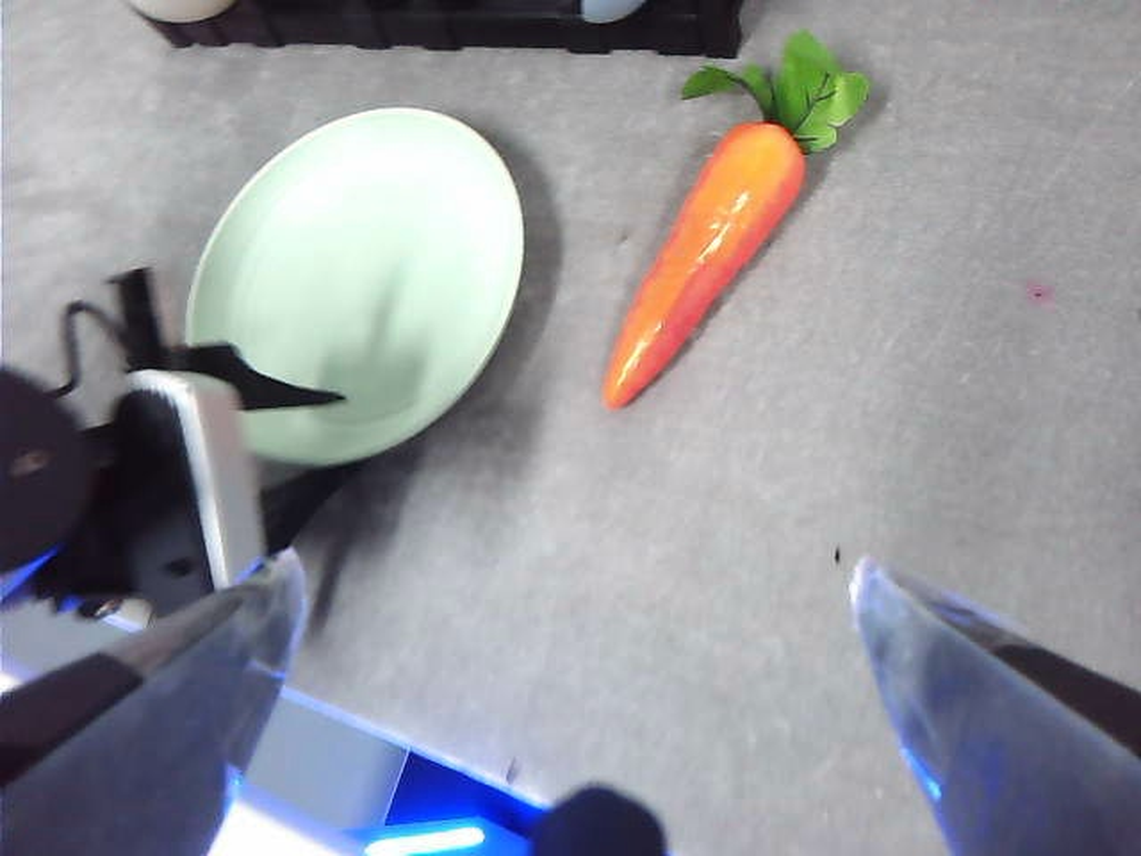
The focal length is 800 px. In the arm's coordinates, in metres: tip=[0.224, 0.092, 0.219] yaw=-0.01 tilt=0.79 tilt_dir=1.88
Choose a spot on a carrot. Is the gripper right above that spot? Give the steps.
Carrot: pixel (706, 250)
Going straight down, the gripper lands at: (738, 672)
Offset right in the picture ~ 0.002 m
Offset up in the picture ~ 0.172 m
Picture right, in the arm's axes = (cos(yaw), sin(yaw)) = (cos(-0.01), sin(-0.01)) = (1.000, -0.010)
Picture up, in the arm's axes = (-sin(yaw), cos(yaw)) = (0.010, 1.000)
Move = offset right * picture right + offset up * picture up = 0.002 * (1.000, -0.010) + 0.172 * (0.010, 1.000) = (0.004, 0.172) m
Goal = tip + move = (0.224, 0.092) + (0.004, 0.172) = (0.228, 0.264) m
Length of the move = sqrt(0.004**2 + 0.172**2) = 0.172 m
Lined up (within 0.02 m)? 0.172 >= 0.02, so no
